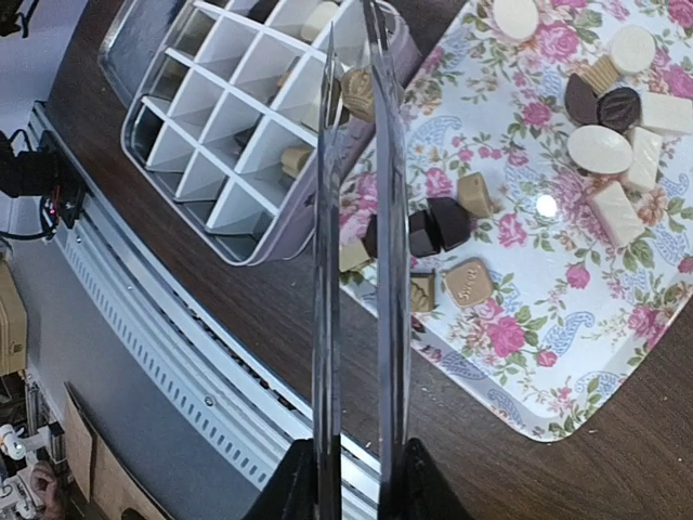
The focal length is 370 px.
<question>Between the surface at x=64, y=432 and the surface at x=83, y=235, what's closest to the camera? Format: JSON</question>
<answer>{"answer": "surface at x=83, y=235"}</answer>
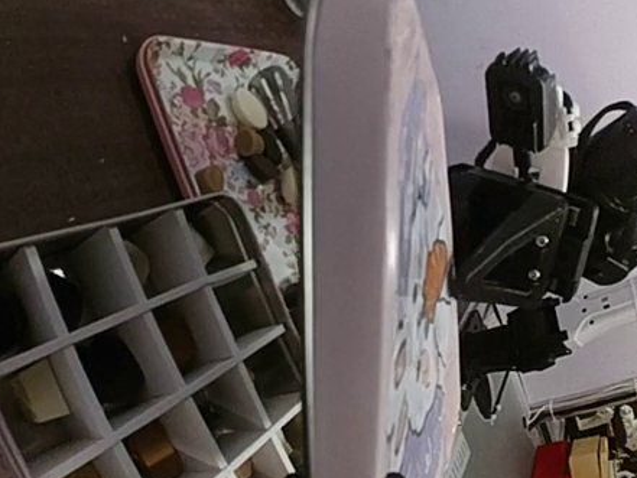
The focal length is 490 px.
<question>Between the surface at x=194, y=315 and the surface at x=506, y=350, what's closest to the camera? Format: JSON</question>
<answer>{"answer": "surface at x=194, y=315"}</answer>
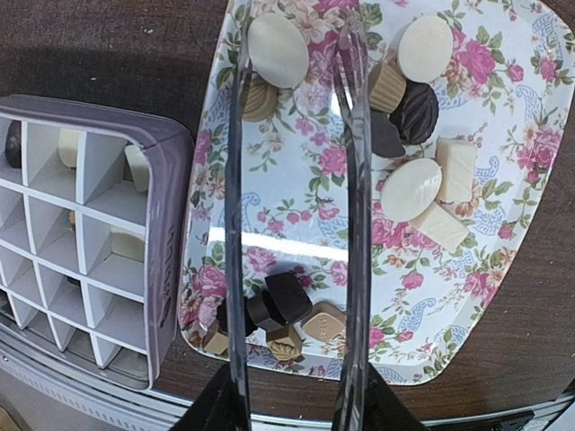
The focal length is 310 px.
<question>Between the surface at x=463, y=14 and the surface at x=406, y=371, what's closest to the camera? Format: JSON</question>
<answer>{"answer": "surface at x=463, y=14"}</answer>
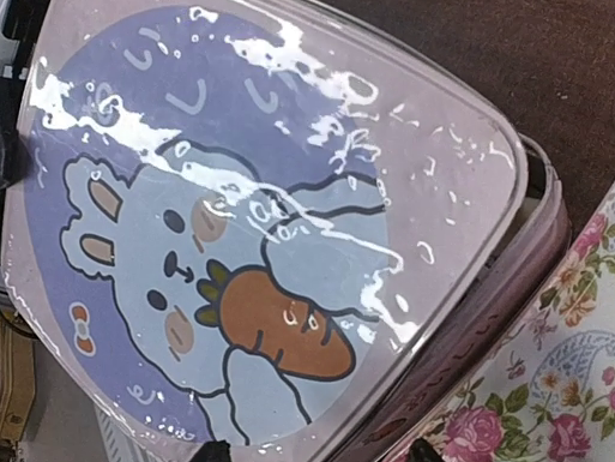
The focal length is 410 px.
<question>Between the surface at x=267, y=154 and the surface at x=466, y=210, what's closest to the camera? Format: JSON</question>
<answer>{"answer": "surface at x=466, y=210"}</answer>
